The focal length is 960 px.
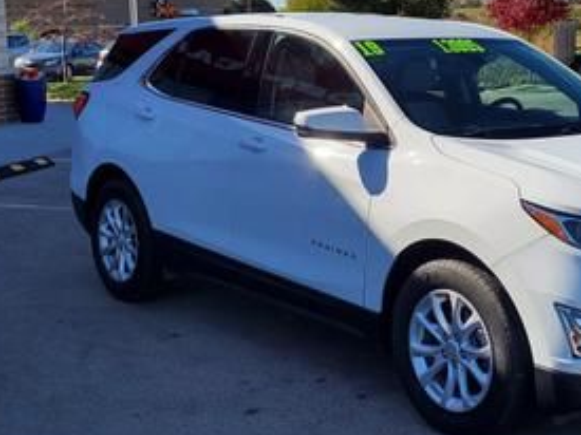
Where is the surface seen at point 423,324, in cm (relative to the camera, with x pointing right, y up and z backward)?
(57, -45, -408)

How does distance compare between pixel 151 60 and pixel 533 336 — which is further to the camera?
pixel 151 60

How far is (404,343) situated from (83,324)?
8.02 feet

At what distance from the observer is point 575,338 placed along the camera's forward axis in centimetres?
351

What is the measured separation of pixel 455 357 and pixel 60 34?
106ft

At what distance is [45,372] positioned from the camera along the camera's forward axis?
17.0 feet

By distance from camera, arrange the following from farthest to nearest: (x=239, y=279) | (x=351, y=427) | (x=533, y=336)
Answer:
(x=239, y=279) → (x=351, y=427) → (x=533, y=336)

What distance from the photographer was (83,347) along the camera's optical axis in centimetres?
552

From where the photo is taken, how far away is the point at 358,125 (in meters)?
4.24

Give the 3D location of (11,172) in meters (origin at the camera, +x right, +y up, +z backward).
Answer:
(-3.09, 0.53, -11.42)

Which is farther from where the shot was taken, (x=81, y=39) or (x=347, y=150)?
(x=81, y=39)

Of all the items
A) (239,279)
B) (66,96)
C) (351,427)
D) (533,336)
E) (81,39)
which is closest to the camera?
(533,336)

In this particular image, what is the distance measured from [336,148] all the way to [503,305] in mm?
1219

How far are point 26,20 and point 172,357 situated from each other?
1394 inches

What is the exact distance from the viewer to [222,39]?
18.3 ft

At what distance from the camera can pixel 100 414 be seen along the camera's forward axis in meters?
4.59

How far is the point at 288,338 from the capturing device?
5.50 m

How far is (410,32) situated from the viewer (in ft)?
16.4

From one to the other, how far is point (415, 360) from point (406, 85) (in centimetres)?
130

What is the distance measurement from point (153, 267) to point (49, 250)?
7.04ft

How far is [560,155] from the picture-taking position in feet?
13.0

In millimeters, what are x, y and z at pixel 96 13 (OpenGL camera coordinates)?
(-9975, 10669, -51465)

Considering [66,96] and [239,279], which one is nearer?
[239,279]
